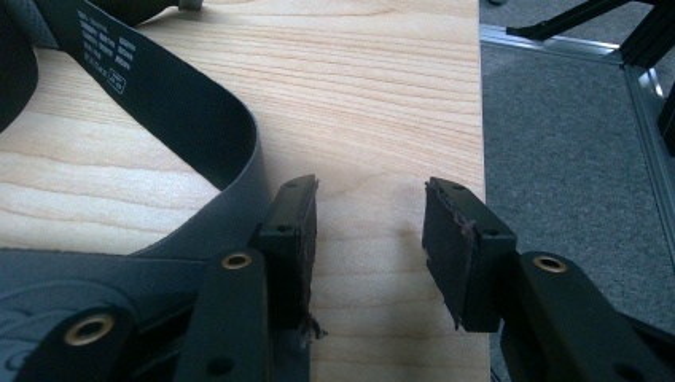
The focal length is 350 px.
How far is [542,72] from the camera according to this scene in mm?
1035

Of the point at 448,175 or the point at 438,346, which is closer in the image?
the point at 438,346

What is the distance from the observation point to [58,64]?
0.147 meters

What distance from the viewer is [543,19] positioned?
115.8 cm

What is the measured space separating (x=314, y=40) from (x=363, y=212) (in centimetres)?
9.0

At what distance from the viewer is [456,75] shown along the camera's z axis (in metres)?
0.151

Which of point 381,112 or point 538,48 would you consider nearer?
point 381,112

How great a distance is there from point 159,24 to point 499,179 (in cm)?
83.8

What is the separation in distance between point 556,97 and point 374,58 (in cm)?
105.1

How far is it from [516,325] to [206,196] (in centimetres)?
9.9

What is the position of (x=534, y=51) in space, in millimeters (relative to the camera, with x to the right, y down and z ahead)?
(620, -437, 1081)

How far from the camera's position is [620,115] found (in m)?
0.959

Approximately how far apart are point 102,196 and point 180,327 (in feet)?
0.257

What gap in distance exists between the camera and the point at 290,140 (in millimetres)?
131

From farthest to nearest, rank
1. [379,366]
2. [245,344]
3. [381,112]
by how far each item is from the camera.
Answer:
[381,112] > [379,366] > [245,344]

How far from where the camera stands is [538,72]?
103.5 centimetres

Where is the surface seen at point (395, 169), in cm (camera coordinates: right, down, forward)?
(2.1, -0.8, 12.6)

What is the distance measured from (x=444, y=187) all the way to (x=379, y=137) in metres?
0.050

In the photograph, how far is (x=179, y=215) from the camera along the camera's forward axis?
0.115 metres

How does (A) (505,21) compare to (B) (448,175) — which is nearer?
(B) (448,175)

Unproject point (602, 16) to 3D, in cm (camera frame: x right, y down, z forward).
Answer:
(91.1, -59.7, 117.9)

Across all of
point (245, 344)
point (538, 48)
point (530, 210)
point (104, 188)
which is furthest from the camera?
point (538, 48)

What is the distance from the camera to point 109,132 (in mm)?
131
